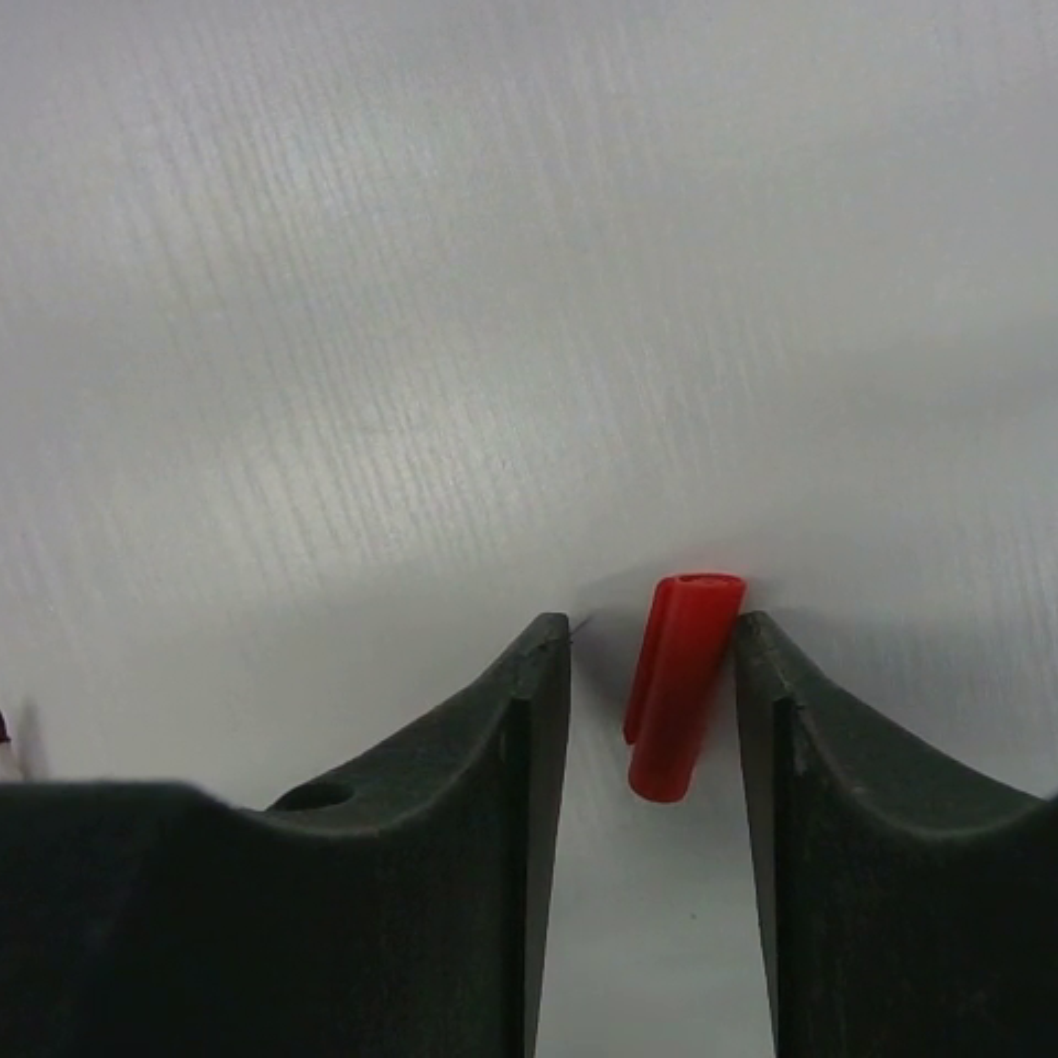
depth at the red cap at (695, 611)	6 inches
